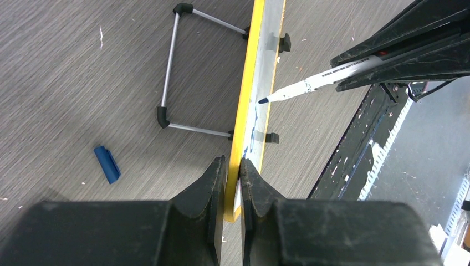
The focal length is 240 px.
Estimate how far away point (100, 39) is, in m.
0.260
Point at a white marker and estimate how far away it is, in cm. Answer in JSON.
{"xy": [335, 75], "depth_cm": 15.5}
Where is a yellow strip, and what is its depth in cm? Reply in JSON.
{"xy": [230, 215], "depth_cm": 12.8}
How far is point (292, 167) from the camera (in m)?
0.390
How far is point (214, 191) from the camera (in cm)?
9.2
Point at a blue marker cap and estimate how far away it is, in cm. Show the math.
Pixel: (105, 158)
Opposite edges: (99, 146), (116, 180)
Size in the image = sqrt((116 - 99)^2 + (180 - 146)^2) = 38 px
True size ≈ 4.1 cm
Distance from the camera = focal length * true size / size in the image = 240 * 4.1 / 38 = 25.9 cm
